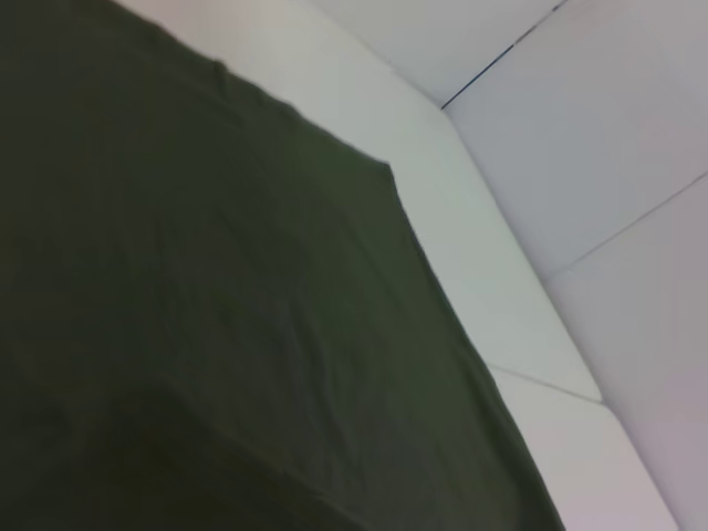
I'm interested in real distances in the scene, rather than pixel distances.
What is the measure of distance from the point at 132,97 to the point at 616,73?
75.8 cm

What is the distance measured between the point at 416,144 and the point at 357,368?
1.701 feet

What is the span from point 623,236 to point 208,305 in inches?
27.43

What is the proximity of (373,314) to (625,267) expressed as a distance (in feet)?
1.68

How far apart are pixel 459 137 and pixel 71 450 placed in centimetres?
95.1

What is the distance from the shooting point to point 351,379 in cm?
45.1

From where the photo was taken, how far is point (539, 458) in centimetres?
60.8

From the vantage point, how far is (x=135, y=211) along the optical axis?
0.39 meters

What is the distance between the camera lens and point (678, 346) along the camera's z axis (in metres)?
0.84

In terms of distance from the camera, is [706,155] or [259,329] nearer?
[259,329]

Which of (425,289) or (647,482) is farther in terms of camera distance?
(647,482)

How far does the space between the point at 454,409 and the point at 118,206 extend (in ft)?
0.99

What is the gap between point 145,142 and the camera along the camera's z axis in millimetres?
441

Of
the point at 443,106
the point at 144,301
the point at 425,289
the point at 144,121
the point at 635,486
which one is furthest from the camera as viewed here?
the point at 443,106

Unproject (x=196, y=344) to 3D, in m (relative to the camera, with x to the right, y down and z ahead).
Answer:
(-0.080, 0.040, 0.360)

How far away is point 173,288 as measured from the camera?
0.37 m

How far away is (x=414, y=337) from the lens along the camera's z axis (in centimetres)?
56.0

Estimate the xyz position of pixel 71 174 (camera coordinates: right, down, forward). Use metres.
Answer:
(-0.150, -0.052, 0.371)

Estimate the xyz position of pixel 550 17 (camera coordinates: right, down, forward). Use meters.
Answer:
(0.319, -0.396, 1.065)

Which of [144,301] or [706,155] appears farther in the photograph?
[706,155]

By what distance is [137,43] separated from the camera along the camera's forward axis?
0.51 m

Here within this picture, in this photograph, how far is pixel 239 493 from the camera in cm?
31.9

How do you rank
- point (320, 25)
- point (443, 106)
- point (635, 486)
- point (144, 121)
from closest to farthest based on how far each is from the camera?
point (144, 121), point (635, 486), point (320, 25), point (443, 106)
